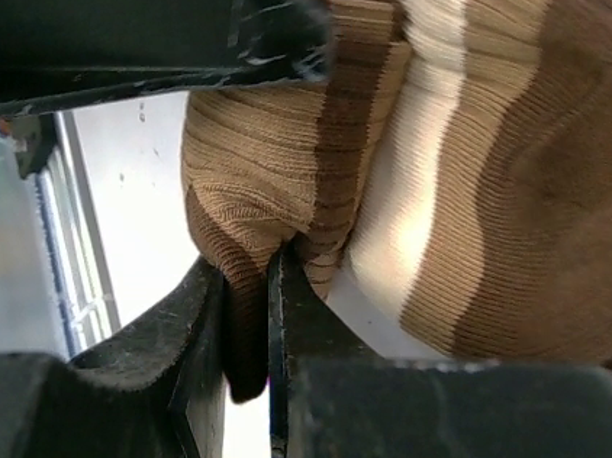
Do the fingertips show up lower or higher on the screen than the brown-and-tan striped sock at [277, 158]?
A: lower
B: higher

A

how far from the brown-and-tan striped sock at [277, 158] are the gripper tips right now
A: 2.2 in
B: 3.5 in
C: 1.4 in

C

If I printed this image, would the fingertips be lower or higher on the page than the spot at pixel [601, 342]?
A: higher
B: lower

A

